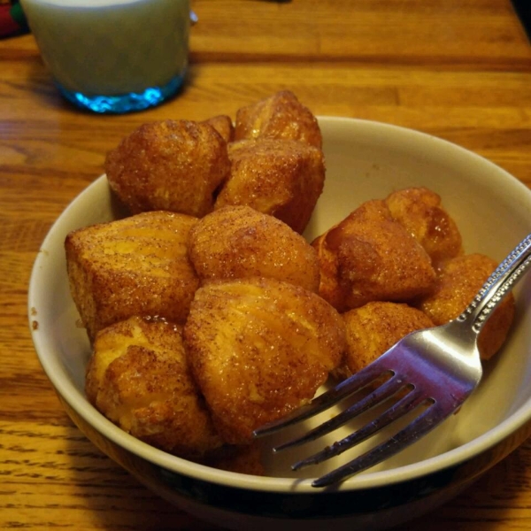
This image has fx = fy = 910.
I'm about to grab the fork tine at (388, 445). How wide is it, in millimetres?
Around 4 mm across.
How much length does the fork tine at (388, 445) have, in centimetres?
Roughly 4.5 cm at its longest.
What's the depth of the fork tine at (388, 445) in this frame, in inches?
Close to 10.1 in.
